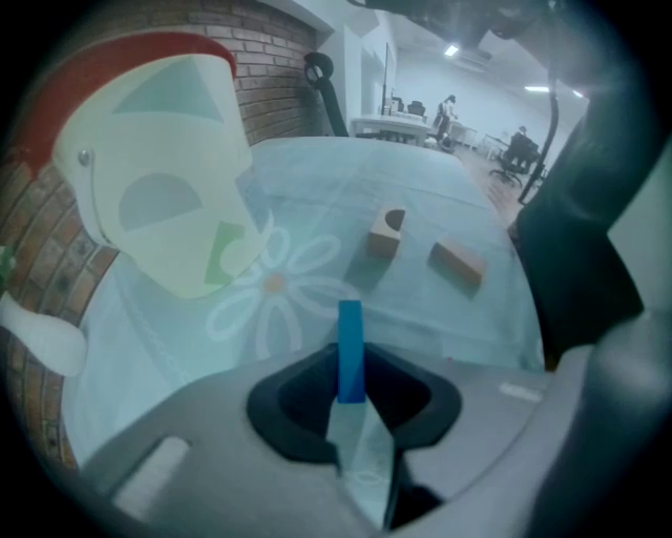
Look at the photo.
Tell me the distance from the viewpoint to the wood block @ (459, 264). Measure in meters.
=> 0.143
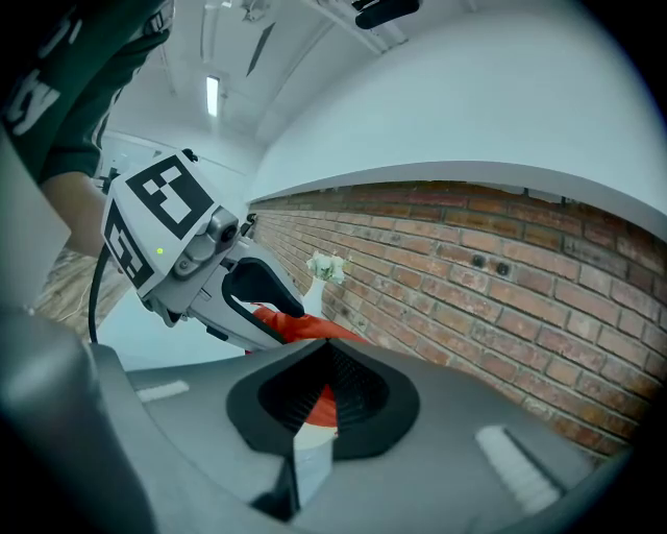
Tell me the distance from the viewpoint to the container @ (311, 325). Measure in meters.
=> 0.259
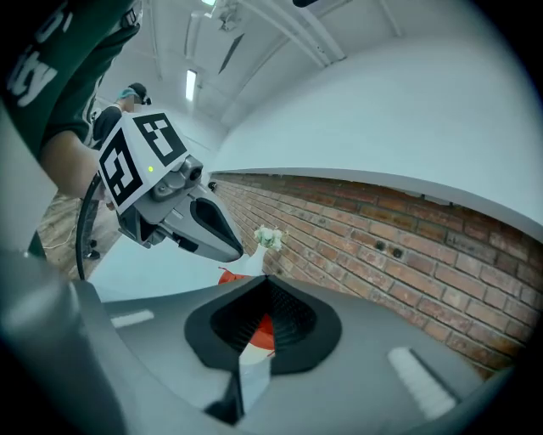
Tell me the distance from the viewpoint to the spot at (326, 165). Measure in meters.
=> 0.551
